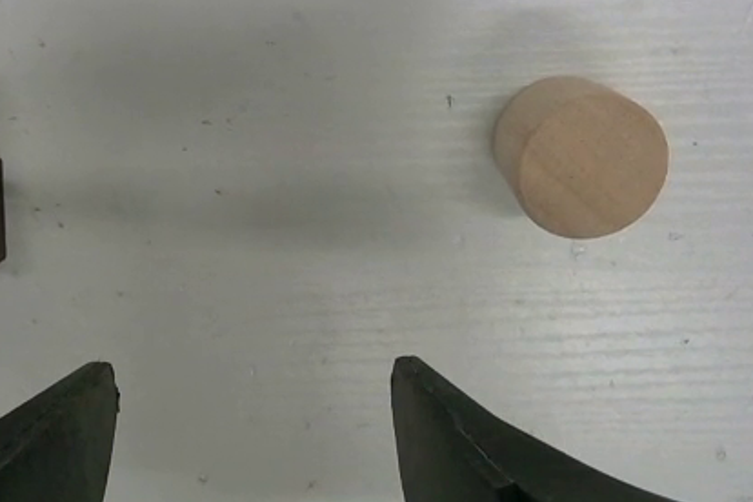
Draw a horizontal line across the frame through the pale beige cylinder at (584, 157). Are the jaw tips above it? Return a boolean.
False.
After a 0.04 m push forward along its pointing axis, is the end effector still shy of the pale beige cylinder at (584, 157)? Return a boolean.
False
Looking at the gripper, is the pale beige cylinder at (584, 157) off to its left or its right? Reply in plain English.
My answer: right.
